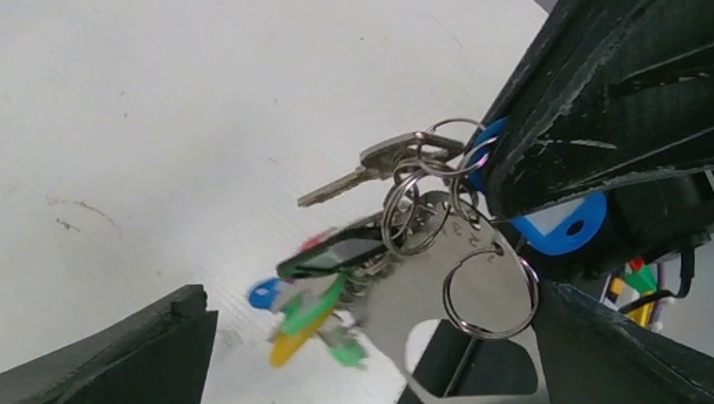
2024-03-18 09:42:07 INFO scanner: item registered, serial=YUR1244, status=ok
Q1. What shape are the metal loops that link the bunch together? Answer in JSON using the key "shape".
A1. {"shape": "ring"}

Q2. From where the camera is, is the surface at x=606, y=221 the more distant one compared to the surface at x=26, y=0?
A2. yes

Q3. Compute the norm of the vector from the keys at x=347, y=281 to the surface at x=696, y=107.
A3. 0.095 m

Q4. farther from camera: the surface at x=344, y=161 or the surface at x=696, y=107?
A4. the surface at x=344, y=161

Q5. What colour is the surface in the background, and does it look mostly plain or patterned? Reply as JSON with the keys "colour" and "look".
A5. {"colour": "white", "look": "mostly plain"}

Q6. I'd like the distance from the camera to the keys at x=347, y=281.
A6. 0.160 m

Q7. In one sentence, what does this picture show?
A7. A bunch of keys with metal rings and colourful tags hangs near black gripper parts, in front of a pale surface with a few marks on it.

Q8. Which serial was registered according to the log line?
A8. The registered serial was YUR1244.

